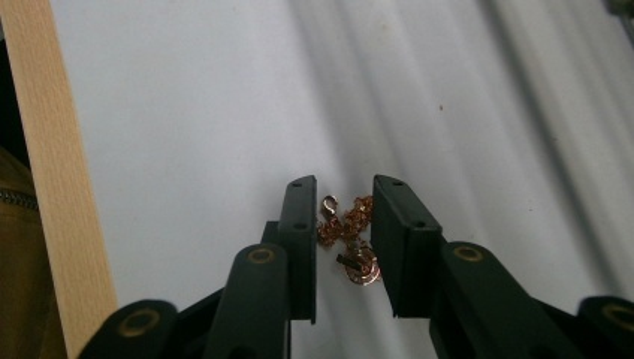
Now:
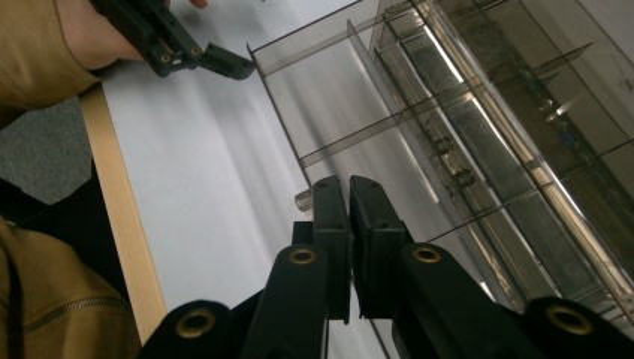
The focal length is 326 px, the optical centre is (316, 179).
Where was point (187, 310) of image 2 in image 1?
on the gripper
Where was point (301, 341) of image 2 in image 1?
on the gripper
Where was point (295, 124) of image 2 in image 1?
out of view
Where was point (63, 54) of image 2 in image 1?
out of view
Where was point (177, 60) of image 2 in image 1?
moved
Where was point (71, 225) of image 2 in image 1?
out of view
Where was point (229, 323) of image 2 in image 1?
on the gripper
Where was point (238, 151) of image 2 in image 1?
out of view
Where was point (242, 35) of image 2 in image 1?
out of view
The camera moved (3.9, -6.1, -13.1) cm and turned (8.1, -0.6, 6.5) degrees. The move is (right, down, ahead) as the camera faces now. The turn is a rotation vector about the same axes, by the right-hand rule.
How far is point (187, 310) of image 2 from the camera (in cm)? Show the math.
Match in image 1: it moves with the camera, so can't triangulate
Depth by eye ≈ 5.8 cm
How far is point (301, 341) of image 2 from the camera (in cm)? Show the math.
Match in image 1: it moves with the camera, so can't triangulate
Depth by eye ≈ 4.8 cm
